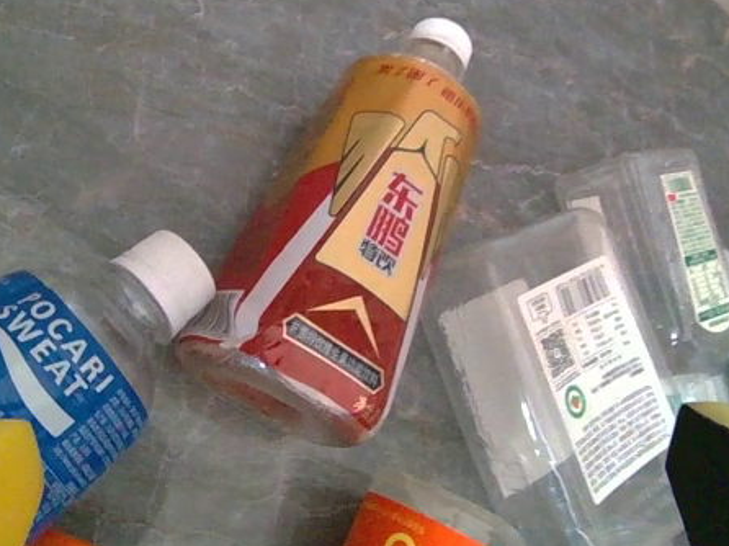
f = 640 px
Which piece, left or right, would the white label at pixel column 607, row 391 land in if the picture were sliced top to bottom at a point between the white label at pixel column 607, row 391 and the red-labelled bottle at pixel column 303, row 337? right
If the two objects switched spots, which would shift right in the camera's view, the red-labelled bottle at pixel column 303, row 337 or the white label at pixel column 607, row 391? the red-labelled bottle
